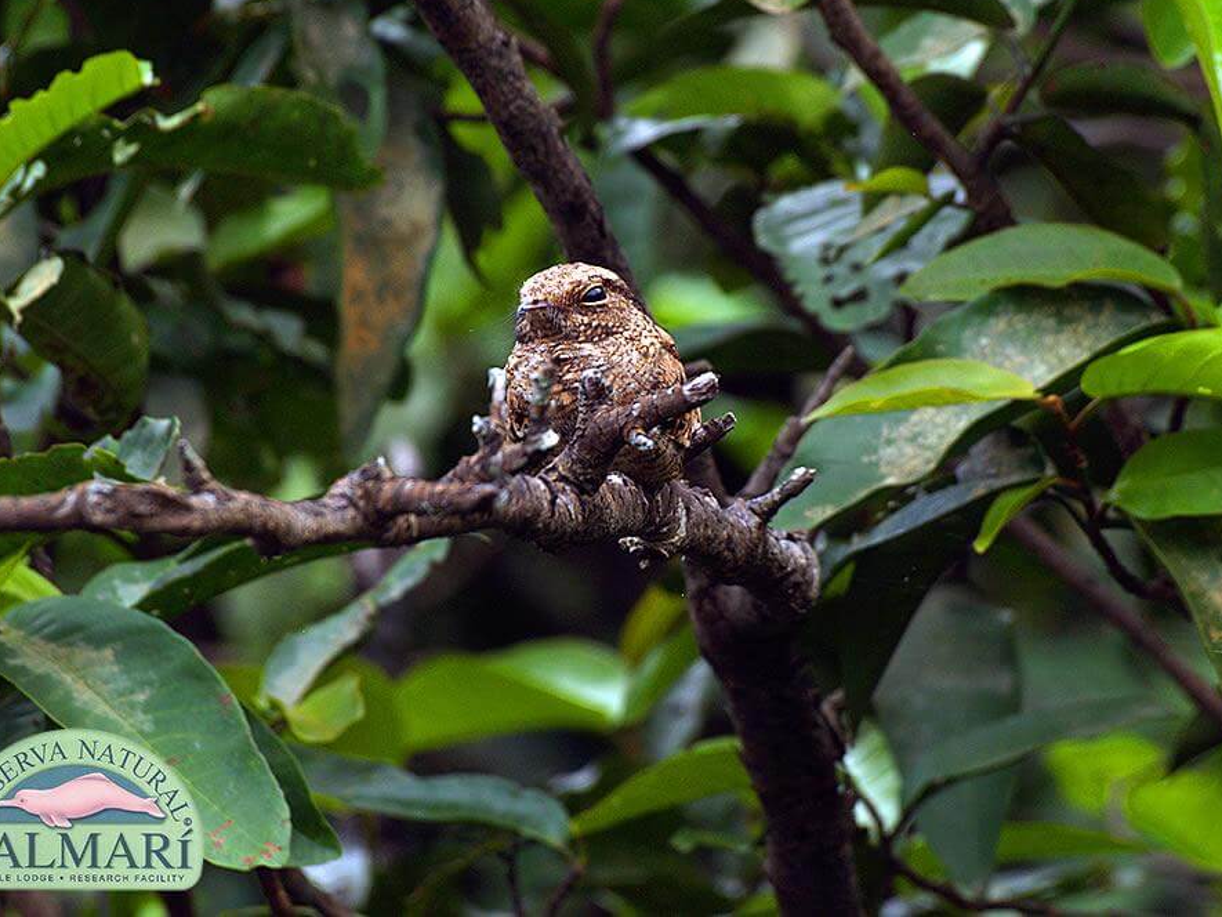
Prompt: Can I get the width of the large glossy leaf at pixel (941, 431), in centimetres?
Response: I'd say 9.0 centimetres.

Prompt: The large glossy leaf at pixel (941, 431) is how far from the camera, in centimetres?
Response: Roughly 107.3 centimetres from the viewpoint.

